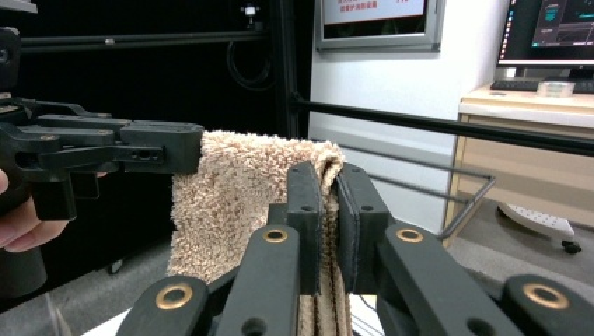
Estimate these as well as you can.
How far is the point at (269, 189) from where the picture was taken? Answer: about 0.5 ft
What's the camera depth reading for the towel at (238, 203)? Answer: about 0.5 ft
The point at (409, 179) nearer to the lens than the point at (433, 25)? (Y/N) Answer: N
